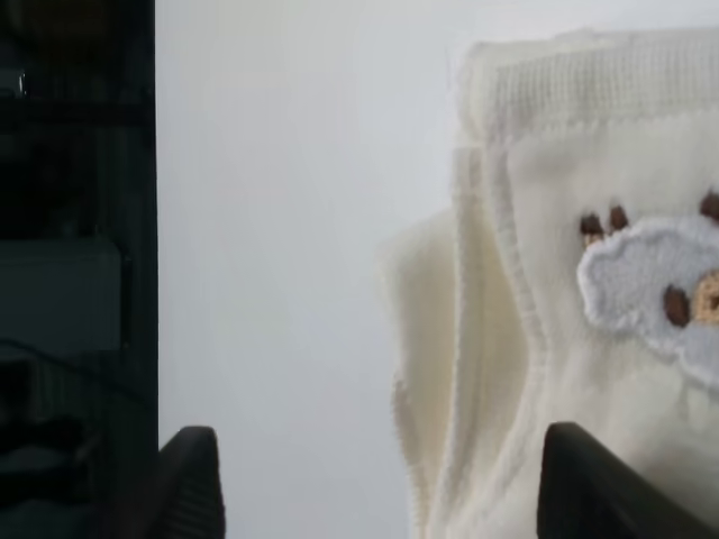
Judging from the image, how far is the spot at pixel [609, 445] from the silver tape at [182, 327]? Can't see any silver tape.
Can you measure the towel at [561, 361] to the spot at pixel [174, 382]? Roughly 405mm.
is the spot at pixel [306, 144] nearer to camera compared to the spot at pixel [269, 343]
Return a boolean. True
